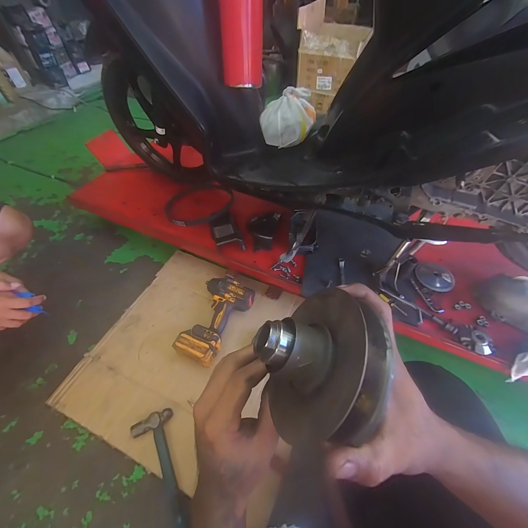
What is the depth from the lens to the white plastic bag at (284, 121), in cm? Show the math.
Opposite edges: (287, 86), (287, 147)
True size across the view ≈ 16.8 cm
Size in the image = 147 - 86 = 61 px
Focal length ≈ 250 px
Distance = focal length * true size / size in the image = 250 * 16.8 / 61 = 68.9 cm
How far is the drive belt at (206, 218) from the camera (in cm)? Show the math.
Opposite edges: (164, 212), (233, 196)
True size across the view ≈ 26.4 cm
Size in the image = sqrt((233 - 164)^2 + (212 - 196)^2) = 71 px
Distance = focal length * true size / size in the image = 250 * 26.4 / 71 = 93.0 cm
